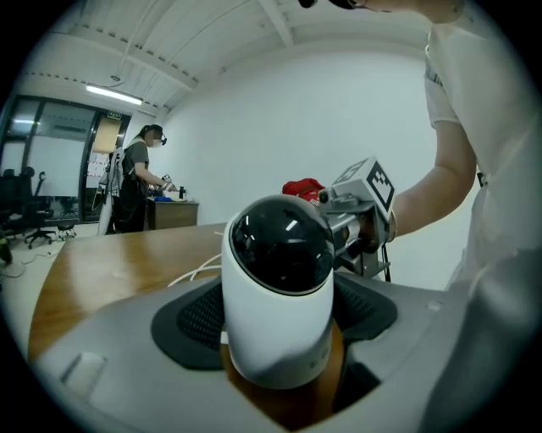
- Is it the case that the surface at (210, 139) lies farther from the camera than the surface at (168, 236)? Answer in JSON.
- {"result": true}
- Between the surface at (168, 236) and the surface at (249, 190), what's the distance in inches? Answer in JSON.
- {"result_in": 31.2}
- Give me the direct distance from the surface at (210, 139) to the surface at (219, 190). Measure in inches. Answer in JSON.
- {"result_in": 26.3}
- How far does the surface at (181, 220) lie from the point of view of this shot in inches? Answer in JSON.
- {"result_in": 46.8}
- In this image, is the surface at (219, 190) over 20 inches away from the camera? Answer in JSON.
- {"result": true}
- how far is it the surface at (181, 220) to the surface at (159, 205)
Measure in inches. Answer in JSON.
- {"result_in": 11.4}
